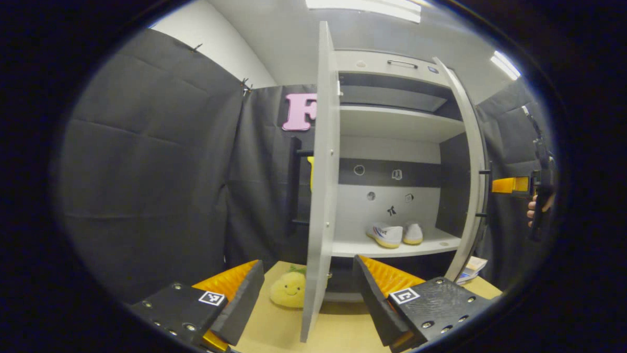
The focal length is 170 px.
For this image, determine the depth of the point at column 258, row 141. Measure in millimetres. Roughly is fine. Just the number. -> 1123
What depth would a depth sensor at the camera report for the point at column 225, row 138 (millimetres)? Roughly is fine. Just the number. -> 1038
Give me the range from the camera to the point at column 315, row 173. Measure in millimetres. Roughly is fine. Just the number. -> 188
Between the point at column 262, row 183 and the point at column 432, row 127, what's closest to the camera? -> point at column 432, row 127
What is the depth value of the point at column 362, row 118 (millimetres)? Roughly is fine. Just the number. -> 525
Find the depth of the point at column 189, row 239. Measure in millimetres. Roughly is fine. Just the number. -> 687
